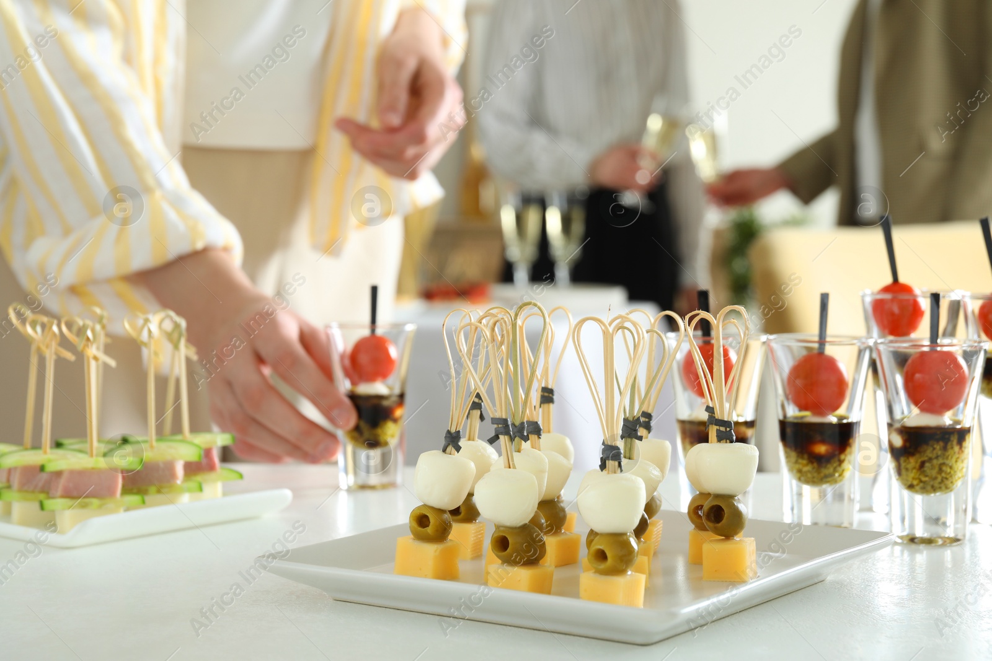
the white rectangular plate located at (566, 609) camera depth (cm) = 49.8
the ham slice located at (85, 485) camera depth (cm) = 66.3
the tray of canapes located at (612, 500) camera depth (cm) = 52.1
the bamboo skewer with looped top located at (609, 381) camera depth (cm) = 55.0
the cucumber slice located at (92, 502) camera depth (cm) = 66.4
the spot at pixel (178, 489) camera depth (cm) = 69.8
